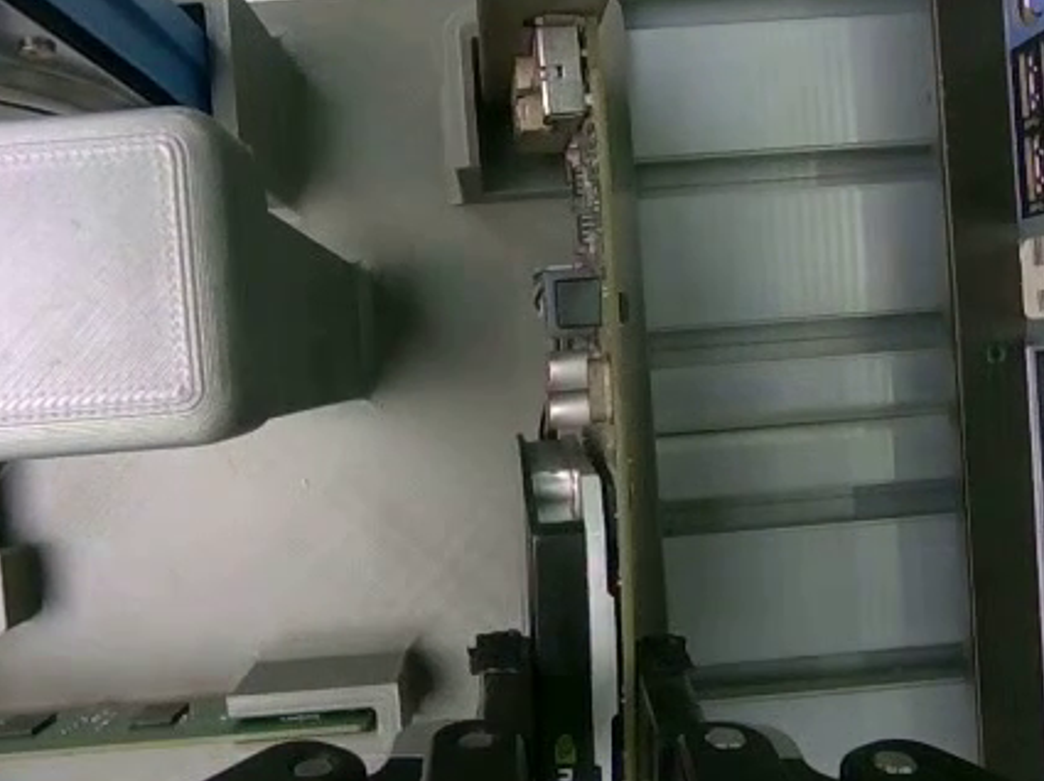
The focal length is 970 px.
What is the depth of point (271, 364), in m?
0.096
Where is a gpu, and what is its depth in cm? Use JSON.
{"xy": [573, 534], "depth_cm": 14.2}
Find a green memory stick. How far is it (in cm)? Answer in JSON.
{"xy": [6, 730], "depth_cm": 20.3}
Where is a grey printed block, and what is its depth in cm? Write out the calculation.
Pixel: (65, 278)
Endpoints: (125, 113), (154, 448)
Span in pixels = sqrt((154 - 125)^2 + (448 - 113)^2) = 336 px
True span ≈ 2.8 cm
Distance = focal length * true span / span in pixels = 970 * 2.8 / 336 = 8.1 cm
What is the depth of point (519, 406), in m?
0.222
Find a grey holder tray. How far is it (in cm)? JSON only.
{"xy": [251, 558], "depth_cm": 22.1}
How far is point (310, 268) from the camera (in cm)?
13.7
